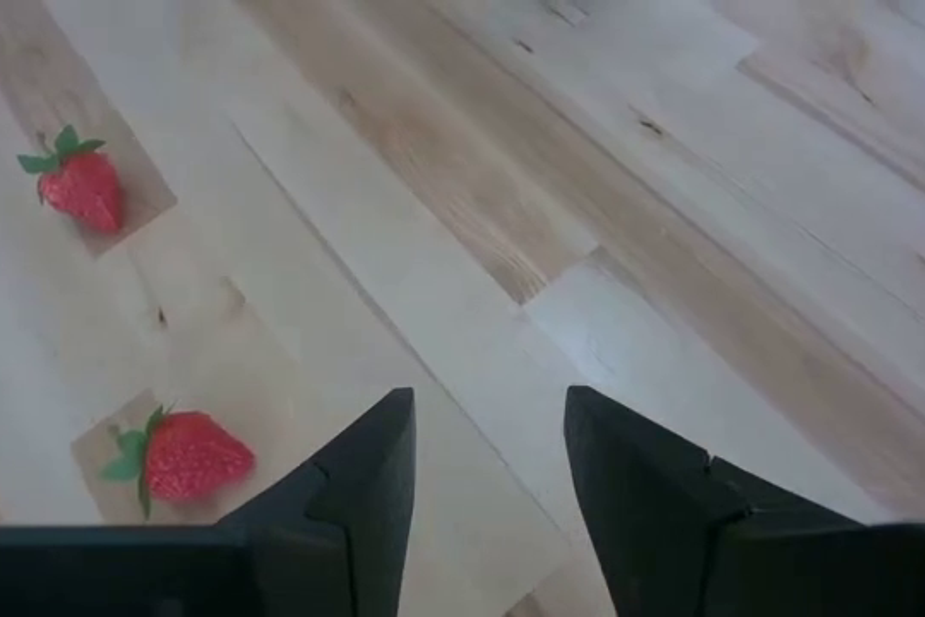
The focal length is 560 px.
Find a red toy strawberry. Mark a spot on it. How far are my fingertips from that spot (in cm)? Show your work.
Where the fingertips would meet: at (495, 407), depth ≈ 10.9 cm
Red toy strawberry: at (77, 185), depth ≈ 24.6 cm
Ahead = object depth - fingertip depth = 24.6 - 10.9 = 13.7 cm
Right of the fingertips ≈ -17.2 cm
Down from the fingertips ≈ -7.5 cm
Total distance = sqrt(ahead^2 + right^2 + down^2) = sqrt(13.7^2 + (-17.2)^2 + (-7.5)^2) = 23.2 cm
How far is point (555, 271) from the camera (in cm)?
22.9
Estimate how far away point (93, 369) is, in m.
0.236
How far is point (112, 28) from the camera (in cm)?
31.8
